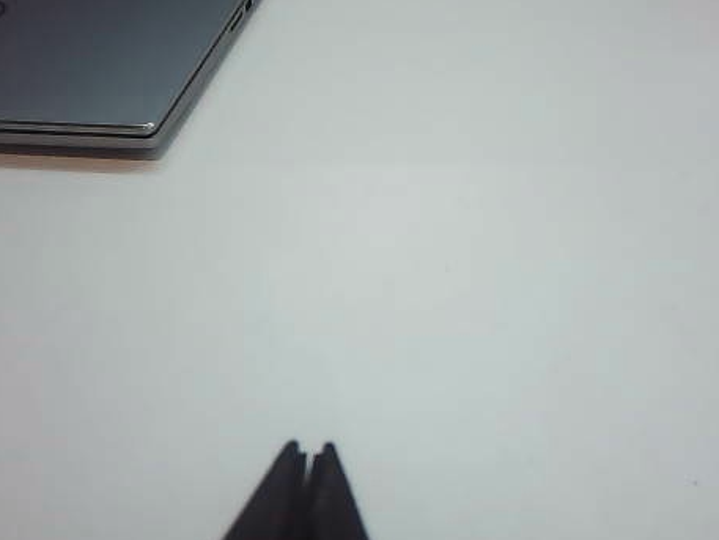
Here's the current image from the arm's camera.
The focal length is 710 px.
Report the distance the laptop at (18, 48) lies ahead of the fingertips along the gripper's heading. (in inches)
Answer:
~12.7 inches
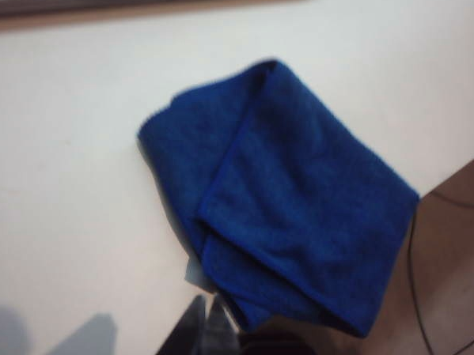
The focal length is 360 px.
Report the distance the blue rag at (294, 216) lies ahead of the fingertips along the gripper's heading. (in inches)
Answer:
~5.1 inches
